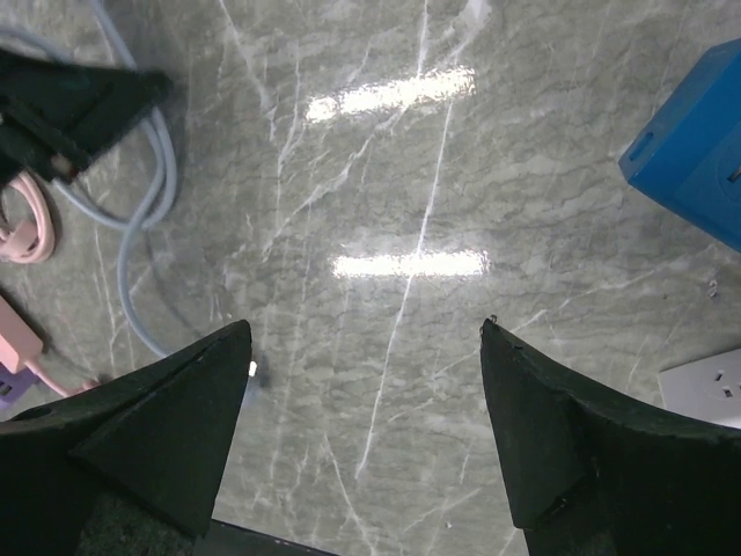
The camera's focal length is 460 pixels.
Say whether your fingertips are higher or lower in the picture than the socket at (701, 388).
The fingertips are higher in the picture.
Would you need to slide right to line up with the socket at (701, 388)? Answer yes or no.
Yes.
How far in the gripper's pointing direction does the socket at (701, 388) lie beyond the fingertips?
It's 3.2 cm.
